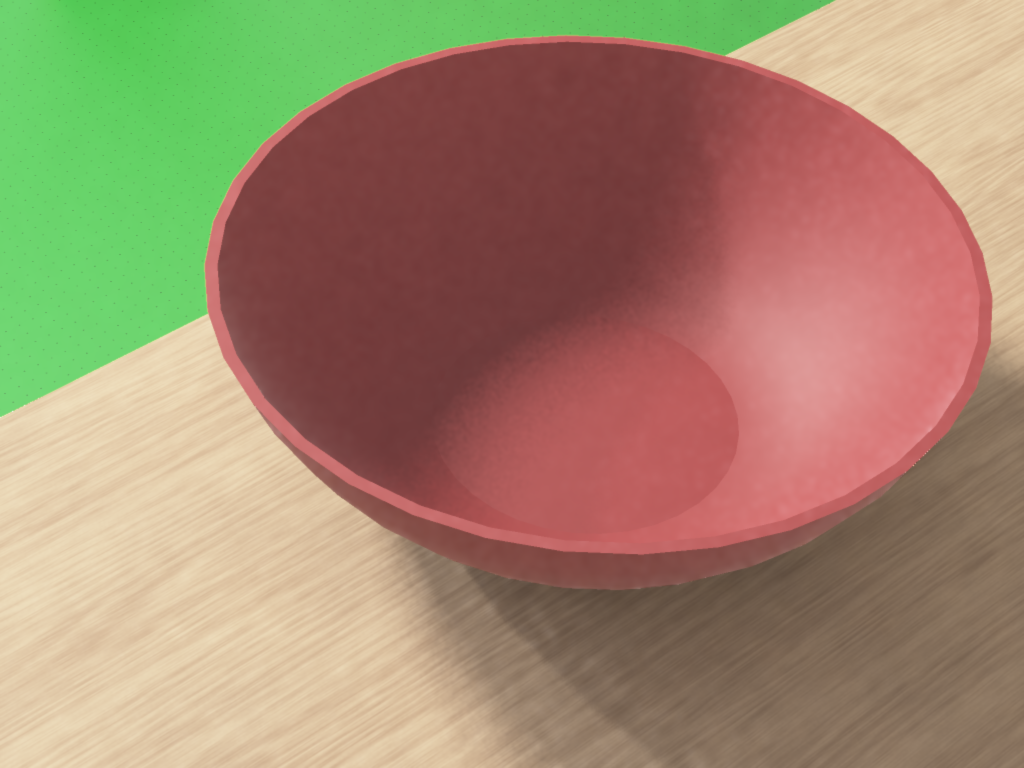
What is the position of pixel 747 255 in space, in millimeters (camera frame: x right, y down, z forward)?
(63, -34, 541)

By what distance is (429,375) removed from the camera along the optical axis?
1.719ft

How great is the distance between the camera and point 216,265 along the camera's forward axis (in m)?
0.472

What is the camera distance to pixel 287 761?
0.442 meters

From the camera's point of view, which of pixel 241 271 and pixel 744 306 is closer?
pixel 241 271

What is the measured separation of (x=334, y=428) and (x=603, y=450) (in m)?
0.068

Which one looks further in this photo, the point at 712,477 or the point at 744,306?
the point at 744,306

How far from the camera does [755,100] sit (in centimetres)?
53.7

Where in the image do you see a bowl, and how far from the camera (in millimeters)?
[597, 306], 545 millimeters

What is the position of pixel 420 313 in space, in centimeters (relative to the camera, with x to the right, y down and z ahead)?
(-2.4, -1.9, 53.4)

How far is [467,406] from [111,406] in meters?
0.091

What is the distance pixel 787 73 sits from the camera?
634 millimetres

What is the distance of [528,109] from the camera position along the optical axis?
547 mm

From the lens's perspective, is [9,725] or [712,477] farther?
[712,477]

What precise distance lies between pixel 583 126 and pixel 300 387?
4.59 inches

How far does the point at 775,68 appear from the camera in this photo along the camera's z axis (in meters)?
0.636

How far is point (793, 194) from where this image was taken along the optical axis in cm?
53.6

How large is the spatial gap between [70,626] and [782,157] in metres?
0.219
